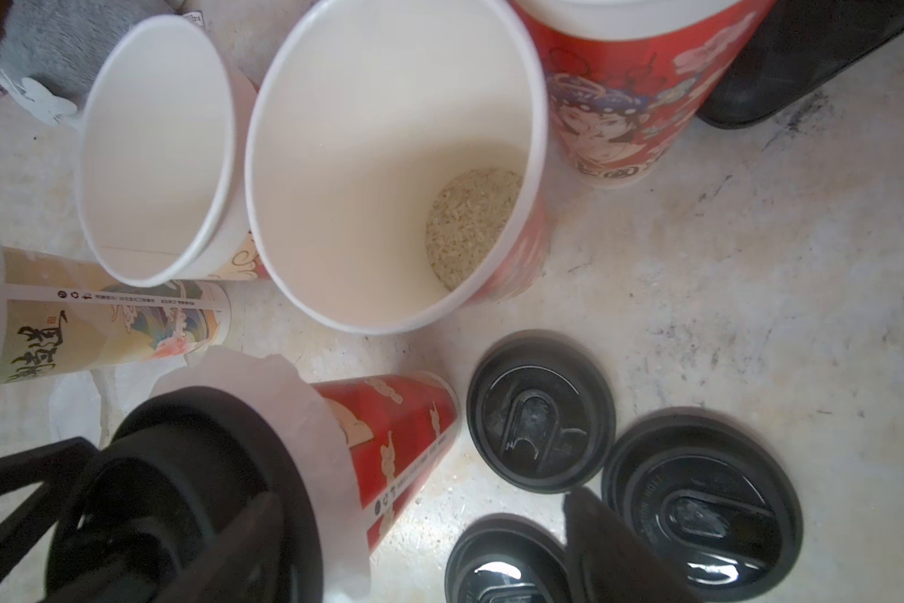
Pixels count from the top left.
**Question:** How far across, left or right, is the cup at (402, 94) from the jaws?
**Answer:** Left by 0.7 cm.

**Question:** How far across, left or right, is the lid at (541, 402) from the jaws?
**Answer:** Right by 7.1 cm.

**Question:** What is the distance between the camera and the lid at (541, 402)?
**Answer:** Approximately 22.5 cm.

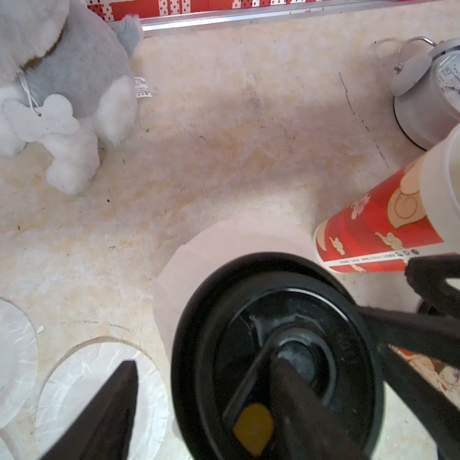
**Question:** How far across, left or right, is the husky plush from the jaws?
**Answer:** Left by 11.3 cm.

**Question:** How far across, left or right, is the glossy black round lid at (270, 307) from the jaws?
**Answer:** Right by 2.6 cm.

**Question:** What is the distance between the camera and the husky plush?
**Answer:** Approximately 16.5 cm.

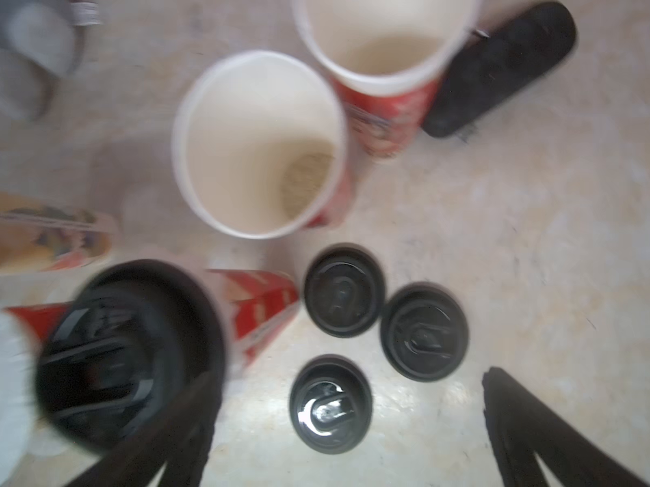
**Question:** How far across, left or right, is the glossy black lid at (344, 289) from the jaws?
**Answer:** Left by 0.6 cm.

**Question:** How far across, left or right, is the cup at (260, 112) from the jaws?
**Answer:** Left by 6.0 cm.

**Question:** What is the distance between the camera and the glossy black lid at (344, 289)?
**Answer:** Approximately 28.0 cm.

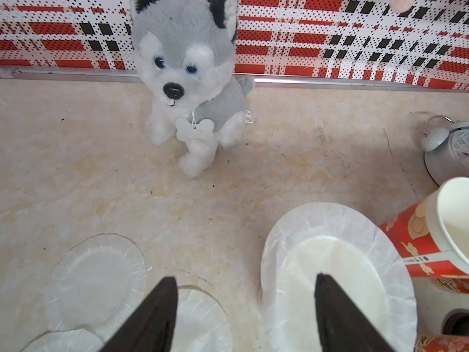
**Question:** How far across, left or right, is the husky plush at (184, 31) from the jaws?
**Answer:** Left by 6.1 cm.

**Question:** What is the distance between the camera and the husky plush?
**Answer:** Approximately 23.7 cm.

